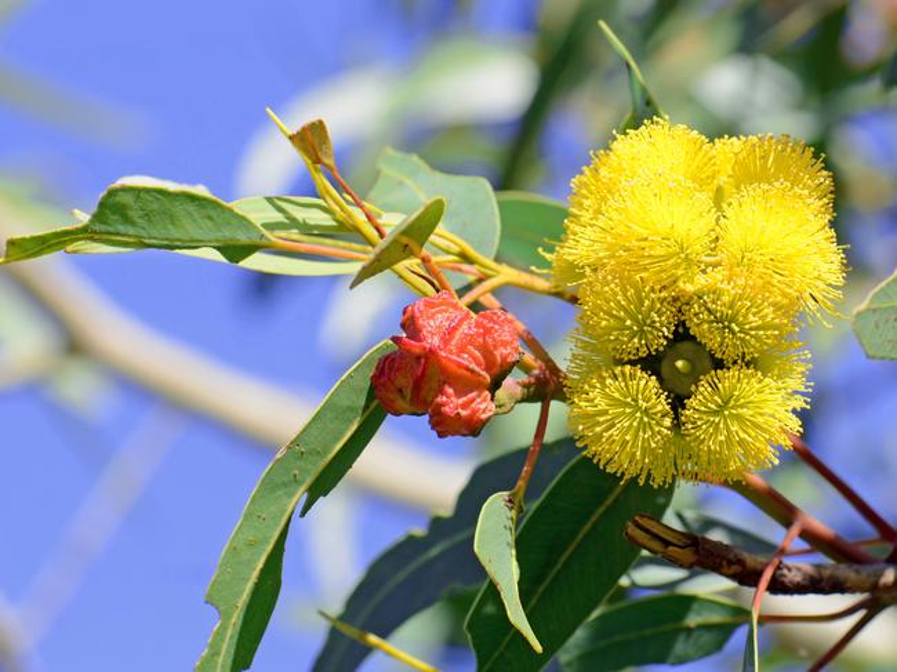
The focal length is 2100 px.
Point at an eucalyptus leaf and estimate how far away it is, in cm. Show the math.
Pixel: (503, 558)
Opposite edges: (489, 498), (536, 651)
Apparent size = √((536 − 489)² + (651 − 498)²) = 160 px
Physical size ≈ 3.3 cm
Depth = focal length × physical size ÷ apparent size = 2100 × 3.3 ÷ 160 = 43.3 cm
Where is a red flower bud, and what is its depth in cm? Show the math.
Pixel: (447, 364)
Opposite edges: (393, 414), (503, 312)
Apparent size = √((503 − 393)² + (414 − 312)²) = 150 px
Physical size ≈ 3.1 cm
Depth = focal length × physical size ÷ apparent size = 2100 × 3.1 ÷ 150 = 43.4 cm
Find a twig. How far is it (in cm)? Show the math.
Pixel: (792, 514)
Opposite edges: (729, 483), (875, 562)
Apparent size = √((875 − 729)² + (562 − 483)²) = 166 px
Physical size ≈ 3.9 cm
Depth = focal length × physical size ÷ apparent size = 2100 × 3.9 ÷ 166 = 49.3 cm
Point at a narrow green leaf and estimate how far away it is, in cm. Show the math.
Pixel: (171, 217)
Opposite edges: (97, 207), (264, 229)
Apparent size = √((264 − 97)² + (229 − 207)²) = 168 px
Physical size ≈ 3.5 cm
Depth = focal length × physical size ÷ apparent size = 2100 × 3.5 ÷ 168 = 43.8 cm
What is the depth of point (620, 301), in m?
0.436
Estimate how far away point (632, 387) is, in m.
0.435
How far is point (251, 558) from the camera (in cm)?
45.3
